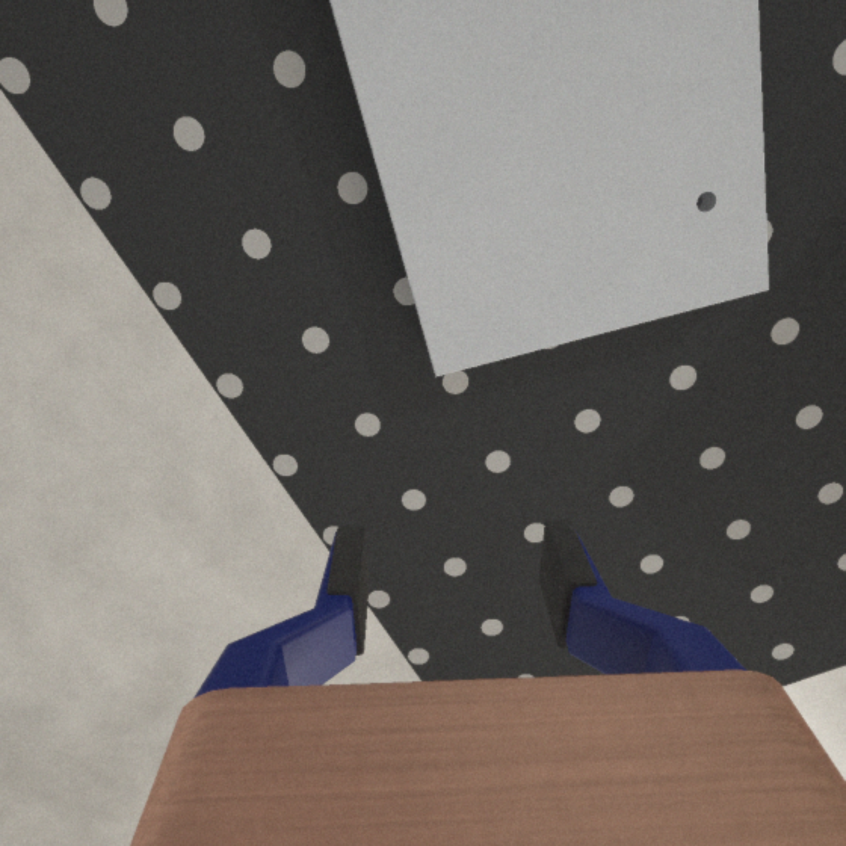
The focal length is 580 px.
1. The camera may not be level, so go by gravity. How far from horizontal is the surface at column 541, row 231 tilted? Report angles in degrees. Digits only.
0
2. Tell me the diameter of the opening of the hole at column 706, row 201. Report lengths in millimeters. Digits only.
7
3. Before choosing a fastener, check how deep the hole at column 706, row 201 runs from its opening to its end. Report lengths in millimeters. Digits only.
10
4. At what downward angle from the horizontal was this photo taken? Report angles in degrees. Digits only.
67
